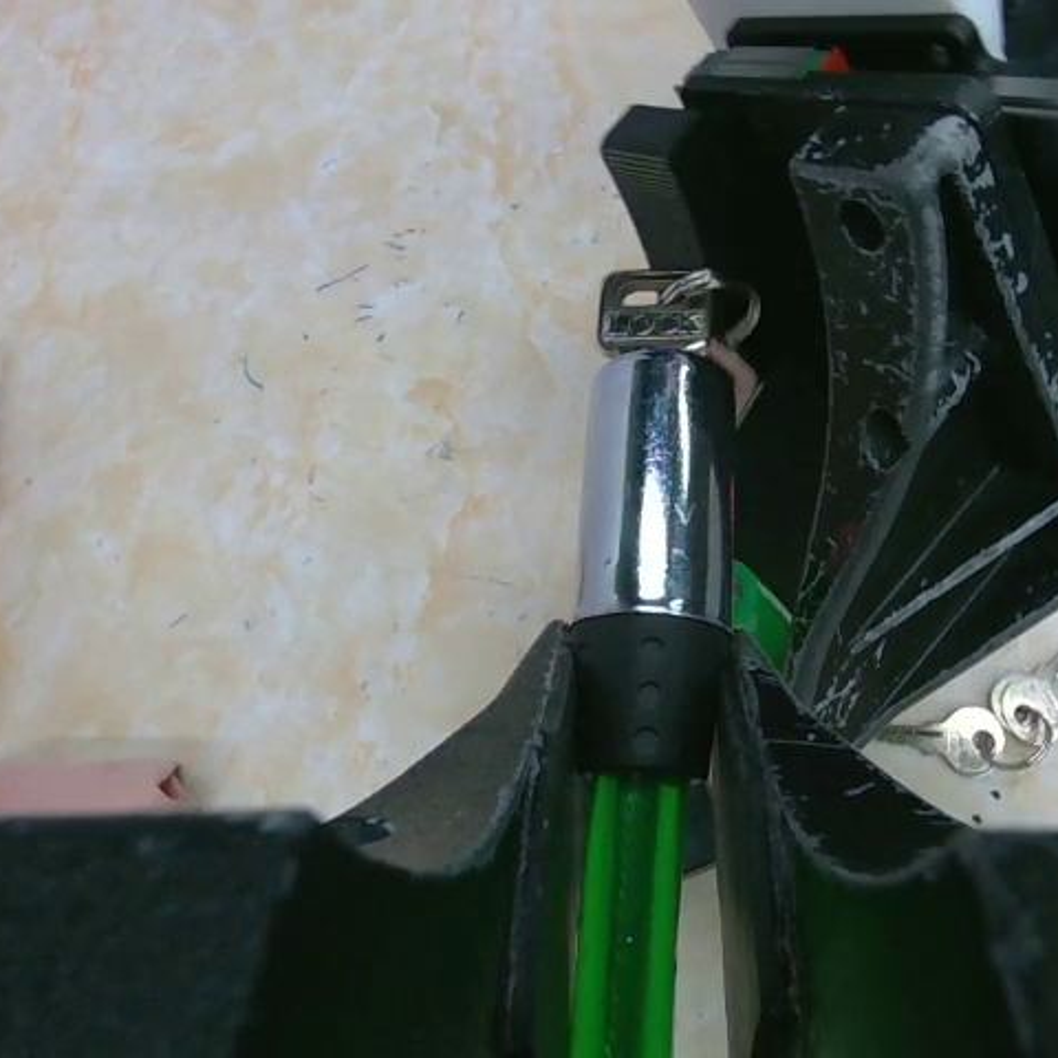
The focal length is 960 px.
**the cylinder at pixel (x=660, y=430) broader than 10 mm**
yep

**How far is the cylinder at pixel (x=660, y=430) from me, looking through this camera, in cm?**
12.9

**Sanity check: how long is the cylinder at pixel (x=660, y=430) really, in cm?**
3.6

